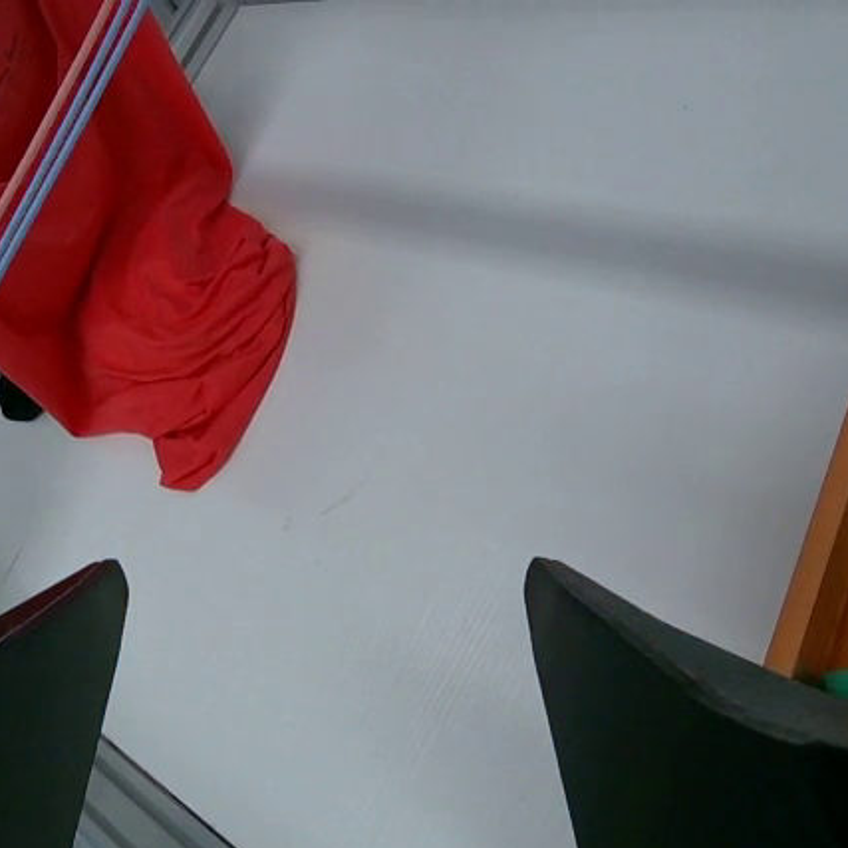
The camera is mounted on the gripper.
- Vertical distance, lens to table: 45.9 centimeters
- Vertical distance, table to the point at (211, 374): 3.0 centimeters
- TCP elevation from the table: 33.3 centimeters
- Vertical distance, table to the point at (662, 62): 0.0 centimeters
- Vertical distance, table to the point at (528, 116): 0.0 centimeters
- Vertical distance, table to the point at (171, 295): 5.8 centimeters
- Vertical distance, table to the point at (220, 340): 3.2 centimeters
